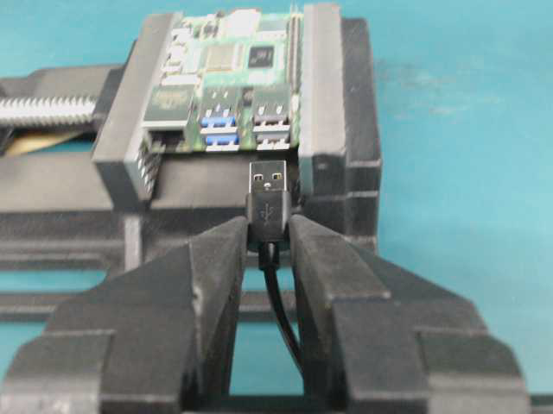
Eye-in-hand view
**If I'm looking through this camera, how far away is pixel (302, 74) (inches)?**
About 8.7 in from the camera.

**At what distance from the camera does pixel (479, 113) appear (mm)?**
280 mm from the camera.

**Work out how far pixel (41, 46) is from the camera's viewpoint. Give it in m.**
Approximately 0.364 m.

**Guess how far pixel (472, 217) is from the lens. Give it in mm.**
Its depth is about 236 mm.

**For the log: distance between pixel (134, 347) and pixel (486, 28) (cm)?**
Somewhere around 32.1 cm.

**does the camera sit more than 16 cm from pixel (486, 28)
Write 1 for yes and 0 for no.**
1

